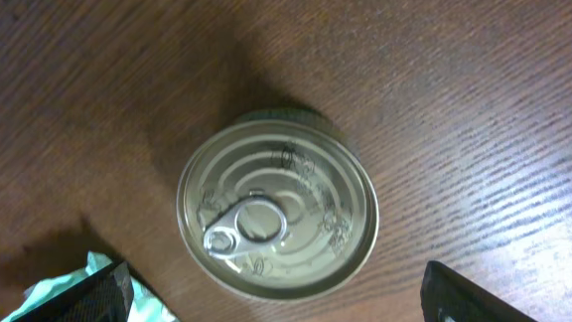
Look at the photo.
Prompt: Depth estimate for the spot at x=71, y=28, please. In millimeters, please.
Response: From the viewpoint of this photo, the spot at x=71, y=28 is 137 mm away.

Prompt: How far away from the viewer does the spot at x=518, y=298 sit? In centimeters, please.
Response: The spot at x=518, y=298 appears at a camera distance of 16.1 cm.

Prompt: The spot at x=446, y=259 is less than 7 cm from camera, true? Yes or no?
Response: No

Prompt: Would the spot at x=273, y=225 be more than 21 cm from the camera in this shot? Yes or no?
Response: No

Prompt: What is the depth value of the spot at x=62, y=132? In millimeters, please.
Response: The depth of the spot at x=62, y=132 is 154 mm.

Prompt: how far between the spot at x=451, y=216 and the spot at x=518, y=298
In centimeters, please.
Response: The Euclidean distance from the spot at x=451, y=216 to the spot at x=518, y=298 measures 5.9 cm.

